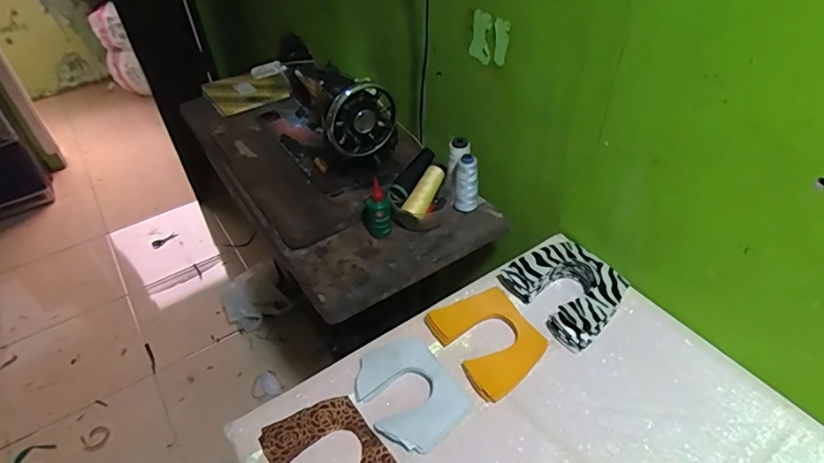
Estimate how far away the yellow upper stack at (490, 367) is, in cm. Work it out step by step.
Endpoints: (429, 311), (505, 396)
Physical size ≈ 16.4 cm
Size in pixels = √((505 - 429)² + (396 - 311)²) = 114 px
Focal length ≈ 500 px
Depth = focal length · physical size / size in pixels = 500 · 16.4 / 114 = 71.9 cm
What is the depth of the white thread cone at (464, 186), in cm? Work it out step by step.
Endpoints: (466, 153), (466, 212)
Physical size ≈ 10.9 cm
Size in pixels = 212 - 153 = 59 px
Depth = focal length · physical size / size in pixels = 500 · 10.9 / 59 = 92.4 cm
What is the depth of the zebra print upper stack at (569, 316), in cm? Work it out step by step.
Endpoints: (518, 257), (597, 336)
Physical size ≈ 17.2 cm
Size in pixels = √((597 - 518)² + (336 - 257)²) = 112 px
Depth = focal length · physical size / size in pixels = 500 · 17.2 / 112 = 76.8 cm
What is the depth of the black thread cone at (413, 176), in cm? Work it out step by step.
Endpoints: (430, 149), (392, 202)
Physical size ≈ 12.0 cm
Size in pixels = √((430 - 392)² + (202 - 149)²) = 65 px
Depth = focal length · physical size / size in pixels = 500 · 12.0 / 65 = 92.3 cm
